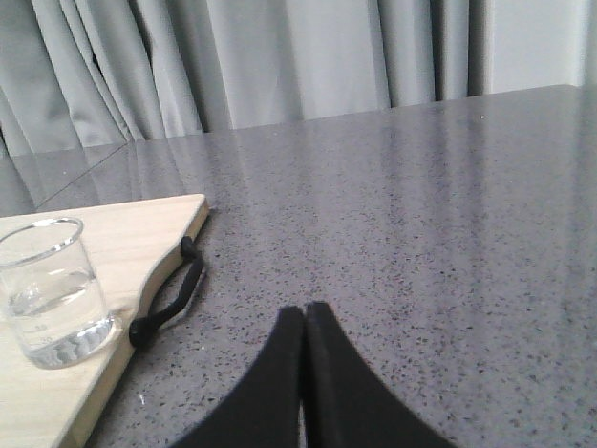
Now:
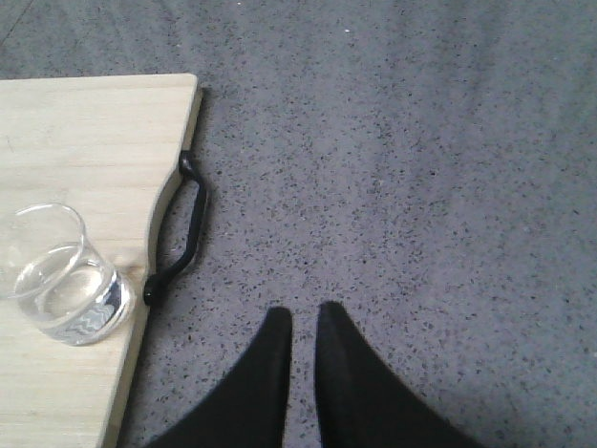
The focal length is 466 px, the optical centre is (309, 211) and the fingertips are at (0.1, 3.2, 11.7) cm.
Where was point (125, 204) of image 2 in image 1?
[126, 270]
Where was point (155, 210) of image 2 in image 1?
[152, 273]
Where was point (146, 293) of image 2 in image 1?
[132, 331]
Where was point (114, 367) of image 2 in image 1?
[86, 382]
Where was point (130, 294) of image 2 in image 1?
[115, 327]
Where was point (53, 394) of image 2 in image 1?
[18, 408]
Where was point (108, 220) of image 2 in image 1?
[109, 281]
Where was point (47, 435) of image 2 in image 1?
[3, 441]
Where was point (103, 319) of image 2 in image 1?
[83, 341]
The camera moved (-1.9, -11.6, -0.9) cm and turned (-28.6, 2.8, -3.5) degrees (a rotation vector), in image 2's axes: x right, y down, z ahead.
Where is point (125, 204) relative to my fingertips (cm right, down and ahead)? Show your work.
In image 1: (126, 270)
Lens distortion: small
With the camera's turn undone = (126, 270) rotated by (28.6, -2.8, 3.5) degrees = (88, 13)
Disparity in y = 13 - 204 = -191 px
Pixels from centre = 13 - 211 = -198 px
Depth = (focal length * move down - pixels from centre * move ahead) / disparity = (466 * (-11.6) - (-198) * (-0.9)) / (-191) = (-5405.6 - 178.2) / (-191) = -5583.8 / (-191) = 29.2 cm
Right of the camera = (x - centre x) * depth / focal length = (125 - 309) * 29.2 / 466 = -11.5 cm
Down from the camera = (y - centre y) * depth / focal length = (204 - 211) * 29.2 / 466 = -0.4 cm
Offset = (right, down, depth) - fingertips = (-11.5, -0.4, 29.2) - (0.1, 3.2, 11.7) = (-11.6, -3.6, 17.5) cm
Would the fingertips close on that exact spot? no
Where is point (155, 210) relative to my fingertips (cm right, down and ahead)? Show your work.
In image 1: (152, 273)
Lens distortion: small
With the camera's turn undone = (152, 273) rotated by (28.6, -2.8, 3.5) degrees = (118, 19)
Disparity in y = 19 - 210 = -191 px
Pixels from centre = 19 - 211 = -192 px
Depth = (focal length * move down - pixels from centre * move ahead) / disparity = (466 * (-11.6) - (-192) * (-0.9)) / (-191) = (-5405.6 - 172.8) / (-191) = -5578.4 / (-191) = 29.2 cm
Right of the camera = (x - centre x) * depth / focal length = (155 - 309) * 29.2 / 466 = -9.6 cm
Down from the camera = (y - centre y) * depth / focal length = (210 - 211) * 29.2 / 466 = -0.1 cm
Offset = (right, down, depth) - fingertips = (-9.6, -0.1, 29.2) - (0.1, 3.2, 11.7) = (-9.7, -3.3, 17.5) cm
Would the fingertips close on that exact spot? no
